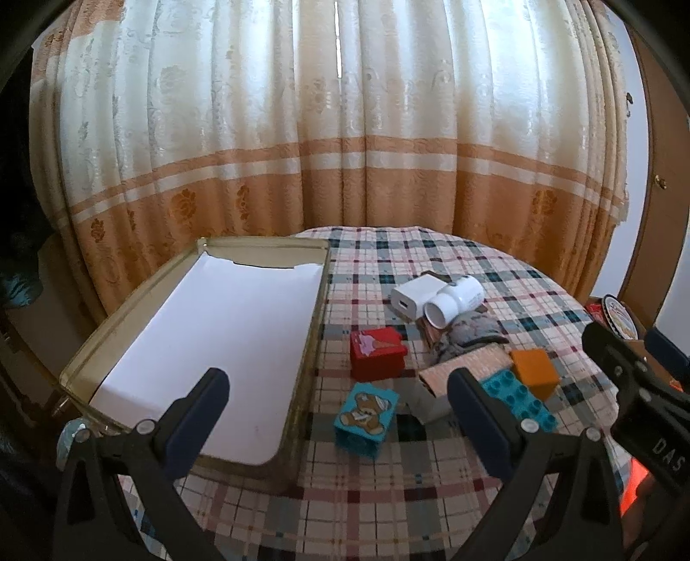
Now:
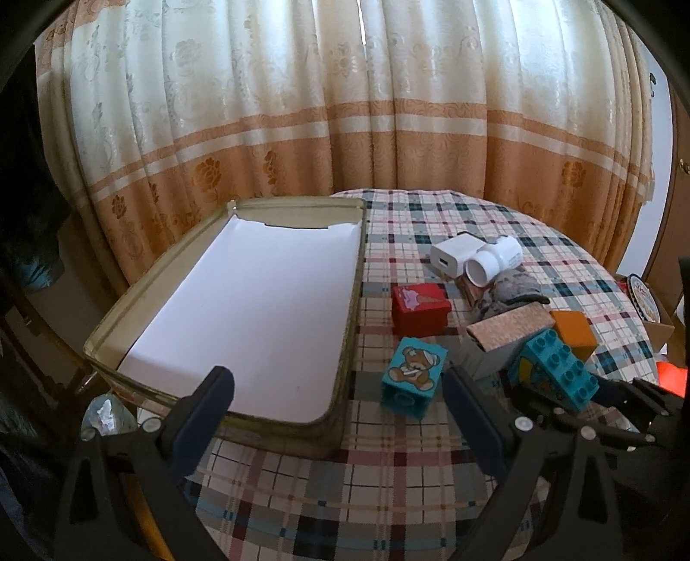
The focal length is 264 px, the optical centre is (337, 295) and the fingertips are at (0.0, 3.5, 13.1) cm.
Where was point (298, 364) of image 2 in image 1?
[257, 405]
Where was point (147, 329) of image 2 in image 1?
[118, 364]
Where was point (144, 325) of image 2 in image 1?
[115, 359]
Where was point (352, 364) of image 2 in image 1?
[310, 405]
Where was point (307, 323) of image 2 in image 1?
[267, 365]
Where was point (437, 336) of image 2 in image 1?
[394, 379]
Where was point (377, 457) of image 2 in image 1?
[332, 494]
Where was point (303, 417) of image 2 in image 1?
[254, 459]
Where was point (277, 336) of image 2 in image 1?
[238, 377]
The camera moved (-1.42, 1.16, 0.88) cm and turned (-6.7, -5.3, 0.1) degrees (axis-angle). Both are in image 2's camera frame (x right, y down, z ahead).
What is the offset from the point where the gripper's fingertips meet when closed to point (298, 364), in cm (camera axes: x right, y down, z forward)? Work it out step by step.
Match in image 1: (257, 405)
Lens distortion: too large to triangulate
Depth ≈ 18.1 cm
Right of the camera = (x - centre x) * depth / focal length = (298 - 337) * 18.1 / 264 = -2.7 cm
Down from the camera = (y - centre y) * depth / focal length = (364 - 295) * 18.1 / 264 = 4.7 cm
From the fingertips = (right, down, depth) - fingertips = (-2.7, 4.7, 18.1) - (0.0, 3.5, 13.1) = (-2.7, 1.2, 5.0) cm
Would closing now pinch that exact spot? no
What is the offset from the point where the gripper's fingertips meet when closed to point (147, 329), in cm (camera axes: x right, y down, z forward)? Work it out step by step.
Match in image 1: (118, 364)
Lens distortion: too large to triangulate
Depth ≈ 20.0 cm
Right of the camera ≈ -17.9 cm
Down from the camera ≈ 3.2 cm
From the fingertips = (right, down, depth) - fingertips = (-17.9, 3.2, 20.0) - (0.0, 3.5, 13.1) = (-17.9, -0.3, 6.9) cm
Would closing now pinch that exact spot? no
